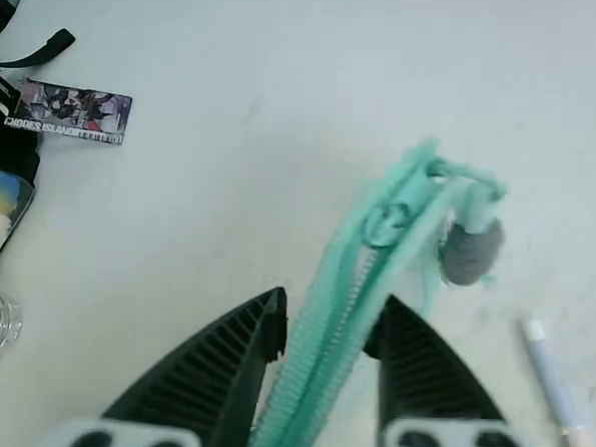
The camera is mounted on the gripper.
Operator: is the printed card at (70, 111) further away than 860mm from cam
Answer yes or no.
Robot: no
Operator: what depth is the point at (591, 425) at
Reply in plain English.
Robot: In camera coordinates, the point at (591, 425) has a depth of 254mm.
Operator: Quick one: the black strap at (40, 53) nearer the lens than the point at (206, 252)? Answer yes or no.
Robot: no
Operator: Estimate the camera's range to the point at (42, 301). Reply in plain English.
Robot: The point at (42, 301) appears at a camera distance of 391mm.
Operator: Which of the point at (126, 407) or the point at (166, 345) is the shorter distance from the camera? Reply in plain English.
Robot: Of the point at (126, 407) and the point at (166, 345), the lower depth value goes to the point at (126, 407).
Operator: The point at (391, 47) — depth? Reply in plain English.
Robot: The point at (391, 47) is at a depth of 357mm.
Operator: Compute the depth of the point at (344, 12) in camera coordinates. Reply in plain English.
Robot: Seen from the camera, the point at (344, 12) lies at a depth of 379mm.
